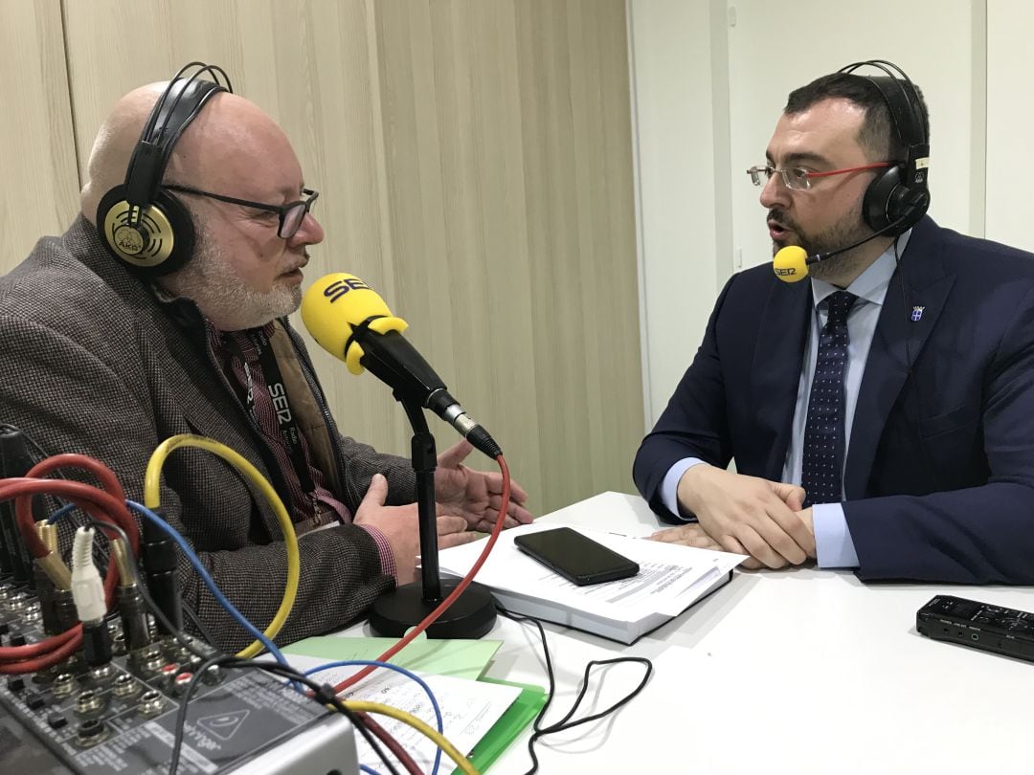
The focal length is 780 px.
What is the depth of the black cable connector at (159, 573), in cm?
54.7
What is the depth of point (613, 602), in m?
0.98
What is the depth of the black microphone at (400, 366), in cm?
90.5
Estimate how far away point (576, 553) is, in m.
1.04
